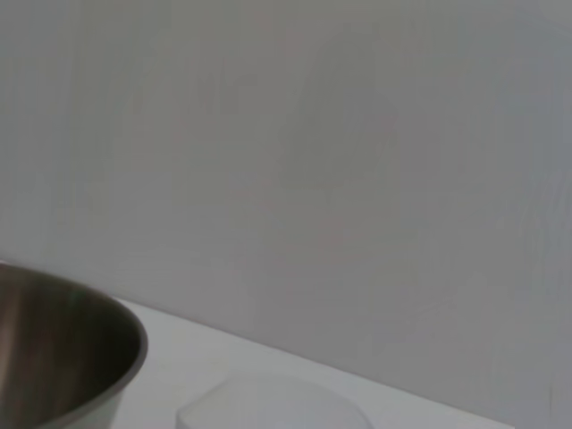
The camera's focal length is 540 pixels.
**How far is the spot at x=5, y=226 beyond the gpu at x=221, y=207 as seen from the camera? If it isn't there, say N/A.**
N/A

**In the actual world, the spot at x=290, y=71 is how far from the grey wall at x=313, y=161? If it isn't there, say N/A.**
The Euclidean distance from the spot at x=290, y=71 to the grey wall at x=313, y=161 measures 0.081 m.

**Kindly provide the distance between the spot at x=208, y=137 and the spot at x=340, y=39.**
The spot at x=208, y=137 and the spot at x=340, y=39 sit about 0.153 m from each other.

